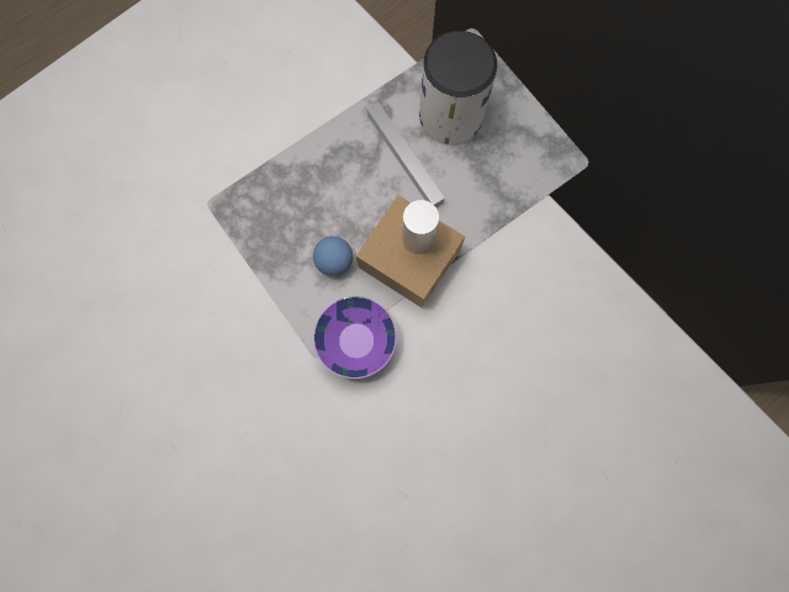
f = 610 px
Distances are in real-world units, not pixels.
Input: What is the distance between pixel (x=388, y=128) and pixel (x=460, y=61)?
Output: 5 inches
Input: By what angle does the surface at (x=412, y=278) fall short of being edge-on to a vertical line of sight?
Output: 90°
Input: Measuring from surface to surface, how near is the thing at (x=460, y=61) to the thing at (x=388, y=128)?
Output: 1 inch
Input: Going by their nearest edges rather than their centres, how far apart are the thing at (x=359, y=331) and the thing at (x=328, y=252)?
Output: 1 inch
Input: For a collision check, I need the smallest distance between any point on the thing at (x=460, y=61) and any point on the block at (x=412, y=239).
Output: 4 inches
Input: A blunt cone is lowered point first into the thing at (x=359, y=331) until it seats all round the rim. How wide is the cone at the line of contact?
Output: 3 inches
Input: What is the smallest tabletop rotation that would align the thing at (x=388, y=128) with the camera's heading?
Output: 32°
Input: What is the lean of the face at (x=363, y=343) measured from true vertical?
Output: 90°
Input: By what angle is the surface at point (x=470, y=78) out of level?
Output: 0°
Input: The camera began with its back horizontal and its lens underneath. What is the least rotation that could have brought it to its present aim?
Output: 13°
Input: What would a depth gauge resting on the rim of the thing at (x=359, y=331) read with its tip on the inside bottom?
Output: 1 inch
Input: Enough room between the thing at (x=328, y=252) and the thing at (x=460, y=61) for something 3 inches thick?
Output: yes
